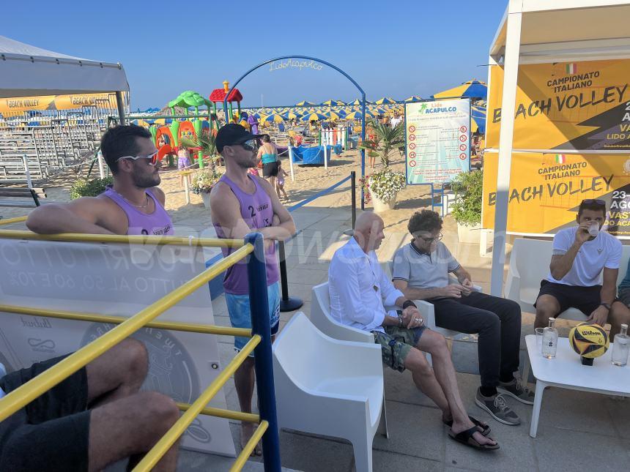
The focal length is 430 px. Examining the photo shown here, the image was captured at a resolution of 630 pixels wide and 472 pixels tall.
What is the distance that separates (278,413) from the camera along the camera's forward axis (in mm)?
2213

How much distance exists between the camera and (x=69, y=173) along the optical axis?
16.5 metres

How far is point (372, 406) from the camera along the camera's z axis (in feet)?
7.22

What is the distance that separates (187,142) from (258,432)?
60.4ft

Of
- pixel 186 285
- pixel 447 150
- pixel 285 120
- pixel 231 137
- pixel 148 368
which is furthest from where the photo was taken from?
pixel 285 120

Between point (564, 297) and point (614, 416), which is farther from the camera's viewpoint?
point (564, 297)

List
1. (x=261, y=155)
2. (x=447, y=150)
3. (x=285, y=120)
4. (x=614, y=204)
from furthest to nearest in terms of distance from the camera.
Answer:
(x=285, y=120)
(x=261, y=155)
(x=447, y=150)
(x=614, y=204)

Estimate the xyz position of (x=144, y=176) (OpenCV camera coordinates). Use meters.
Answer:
(-0.84, -0.29, 2.11)

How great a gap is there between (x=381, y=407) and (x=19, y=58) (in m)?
3.91

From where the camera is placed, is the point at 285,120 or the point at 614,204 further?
the point at 285,120

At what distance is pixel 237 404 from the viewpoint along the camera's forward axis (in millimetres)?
2914

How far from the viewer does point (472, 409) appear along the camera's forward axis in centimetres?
281

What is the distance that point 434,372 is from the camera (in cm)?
265

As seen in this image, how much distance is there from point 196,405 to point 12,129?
21069 mm

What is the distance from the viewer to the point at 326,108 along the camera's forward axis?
32.6 meters

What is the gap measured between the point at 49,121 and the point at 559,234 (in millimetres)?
17983

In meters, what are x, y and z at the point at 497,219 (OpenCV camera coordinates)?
(1.56, -0.14, 3.64)

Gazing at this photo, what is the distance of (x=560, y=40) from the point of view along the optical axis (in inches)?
183

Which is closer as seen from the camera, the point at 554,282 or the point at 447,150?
the point at 554,282

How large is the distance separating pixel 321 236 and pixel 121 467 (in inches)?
237

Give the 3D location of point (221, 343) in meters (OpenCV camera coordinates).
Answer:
(-0.81, 0.93, 3.67)

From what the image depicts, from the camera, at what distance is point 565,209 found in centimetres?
555

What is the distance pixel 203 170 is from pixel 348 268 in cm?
926
